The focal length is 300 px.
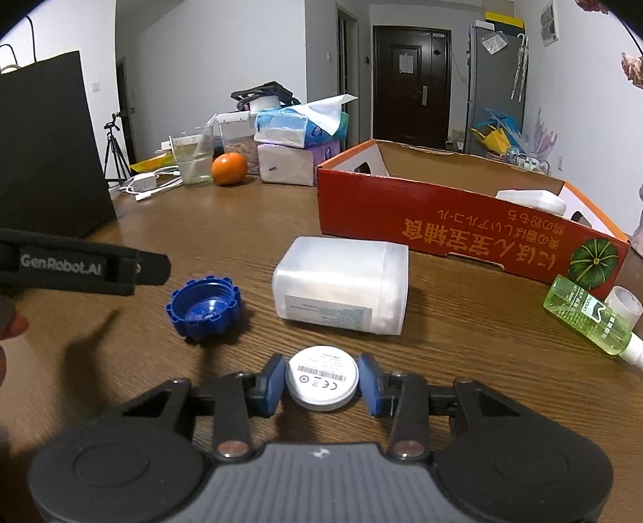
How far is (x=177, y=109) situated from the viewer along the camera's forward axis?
2708 millimetres

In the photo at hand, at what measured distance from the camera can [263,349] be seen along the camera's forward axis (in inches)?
7.25

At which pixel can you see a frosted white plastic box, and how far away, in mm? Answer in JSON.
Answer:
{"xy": [342, 286], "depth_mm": 175}

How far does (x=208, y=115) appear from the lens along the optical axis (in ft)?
8.64

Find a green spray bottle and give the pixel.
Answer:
(583, 318)

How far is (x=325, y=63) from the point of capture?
2.39 meters

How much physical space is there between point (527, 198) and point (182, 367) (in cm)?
30.3

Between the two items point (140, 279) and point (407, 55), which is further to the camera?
point (407, 55)

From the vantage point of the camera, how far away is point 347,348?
7.21 inches

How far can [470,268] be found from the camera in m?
0.25

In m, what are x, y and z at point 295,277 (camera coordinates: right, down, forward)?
(-0.016, -0.008, 0.180)

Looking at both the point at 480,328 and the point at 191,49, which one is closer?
the point at 480,328

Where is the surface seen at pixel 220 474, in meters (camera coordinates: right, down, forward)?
(-0.020, 0.035, 0.047)

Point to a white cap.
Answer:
[623,302]

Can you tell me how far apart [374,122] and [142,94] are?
11.162 feet

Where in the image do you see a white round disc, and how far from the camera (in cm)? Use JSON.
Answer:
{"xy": [322, 378], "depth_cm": 13.9}

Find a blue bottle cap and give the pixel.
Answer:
(205, 308)

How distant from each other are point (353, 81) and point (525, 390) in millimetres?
4162

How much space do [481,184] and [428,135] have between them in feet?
14.11

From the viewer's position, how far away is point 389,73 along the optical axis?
3.49 m

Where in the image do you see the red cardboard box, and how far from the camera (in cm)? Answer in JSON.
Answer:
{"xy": [442, 229], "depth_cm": 24.9}

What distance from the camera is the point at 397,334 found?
0.590 feet

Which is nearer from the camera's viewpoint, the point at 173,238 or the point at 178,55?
the point at 173,238
